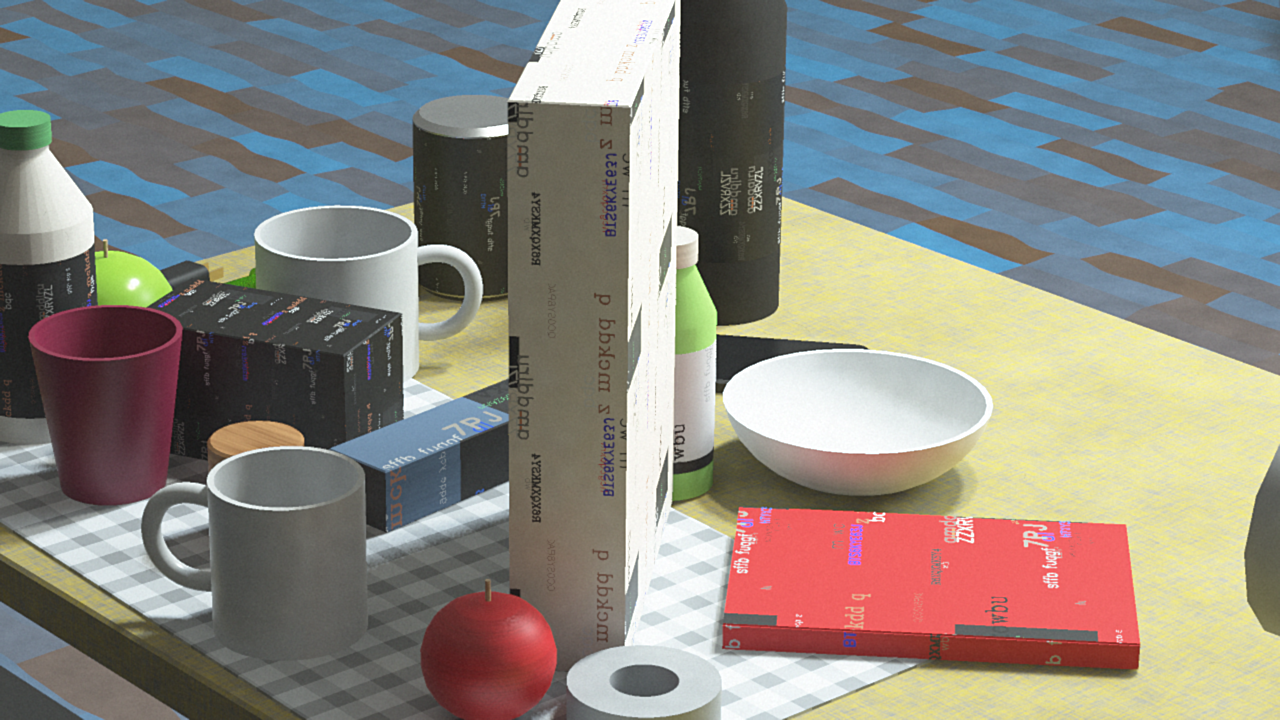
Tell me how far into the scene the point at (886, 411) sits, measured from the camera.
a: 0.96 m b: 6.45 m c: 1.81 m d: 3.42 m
c
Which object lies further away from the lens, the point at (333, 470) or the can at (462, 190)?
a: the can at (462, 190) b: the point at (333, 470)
a
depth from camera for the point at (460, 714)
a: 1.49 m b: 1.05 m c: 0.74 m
a
